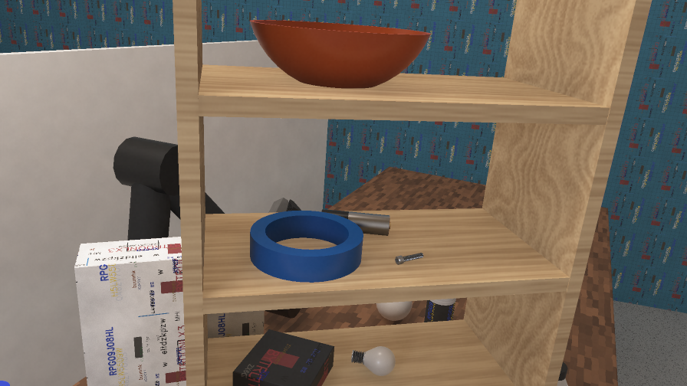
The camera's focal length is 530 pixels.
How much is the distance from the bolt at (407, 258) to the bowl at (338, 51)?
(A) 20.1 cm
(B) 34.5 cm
A

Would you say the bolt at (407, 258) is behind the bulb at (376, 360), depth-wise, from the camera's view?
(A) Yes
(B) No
B

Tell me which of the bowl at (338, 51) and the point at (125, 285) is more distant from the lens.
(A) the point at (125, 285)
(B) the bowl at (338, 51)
A

